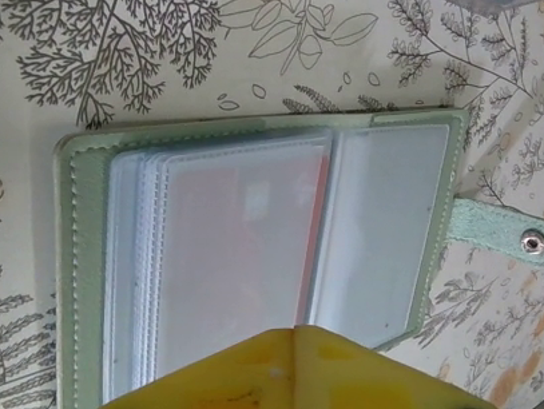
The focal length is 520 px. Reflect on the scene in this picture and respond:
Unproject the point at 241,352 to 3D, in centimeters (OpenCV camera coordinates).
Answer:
(-0.5, 2.3, 8.3)

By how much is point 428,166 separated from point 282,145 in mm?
79

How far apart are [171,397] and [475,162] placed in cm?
20.0

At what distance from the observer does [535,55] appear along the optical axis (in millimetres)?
234

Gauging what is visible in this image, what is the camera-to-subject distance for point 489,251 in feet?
0.908

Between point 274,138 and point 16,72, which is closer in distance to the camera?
point 16,72

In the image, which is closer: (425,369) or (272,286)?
(272,286)

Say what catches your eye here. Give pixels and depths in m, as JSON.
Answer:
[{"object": "card holder", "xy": [83, 270], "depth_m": 0.123}, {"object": "reddish card", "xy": [242, 245], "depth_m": 0.145}, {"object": "snap strap", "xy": [501, 233], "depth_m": 0.226}]

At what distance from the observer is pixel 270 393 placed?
0.234 ft

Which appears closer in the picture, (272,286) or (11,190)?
(11,190)

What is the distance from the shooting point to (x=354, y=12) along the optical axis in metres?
0.155

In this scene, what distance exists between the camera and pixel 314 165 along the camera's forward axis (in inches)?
5.94

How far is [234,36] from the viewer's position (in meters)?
0.133

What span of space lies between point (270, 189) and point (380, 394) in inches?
3.09

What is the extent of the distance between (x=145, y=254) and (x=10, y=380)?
45 mm

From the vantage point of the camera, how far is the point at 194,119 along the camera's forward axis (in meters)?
0.135

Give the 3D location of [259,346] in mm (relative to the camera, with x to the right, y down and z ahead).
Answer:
(-2, 23, 85)

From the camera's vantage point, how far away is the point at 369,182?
0.178 metres
